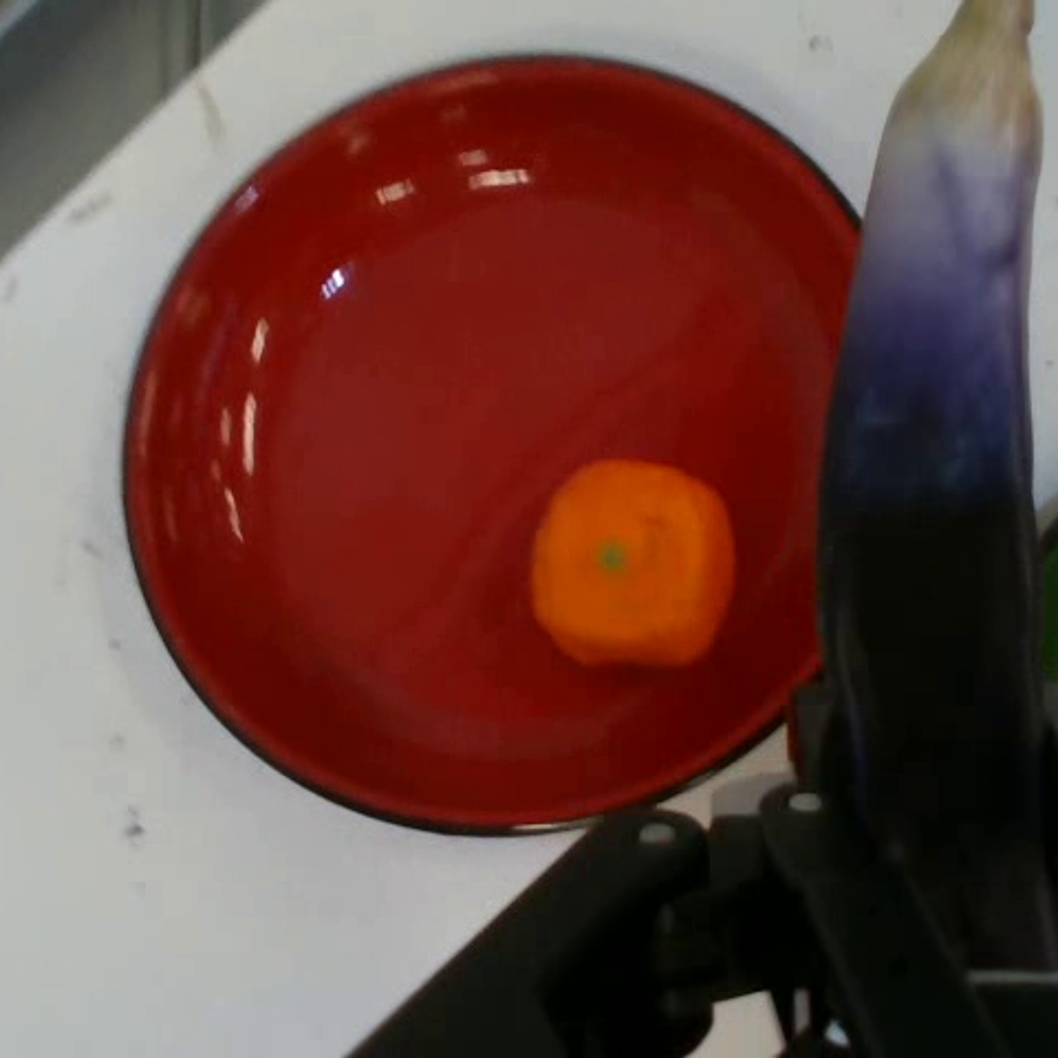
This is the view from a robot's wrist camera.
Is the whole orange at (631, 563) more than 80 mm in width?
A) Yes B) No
B
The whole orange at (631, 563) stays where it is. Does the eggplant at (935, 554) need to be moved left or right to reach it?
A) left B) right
A
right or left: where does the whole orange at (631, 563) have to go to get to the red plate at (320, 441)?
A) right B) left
B
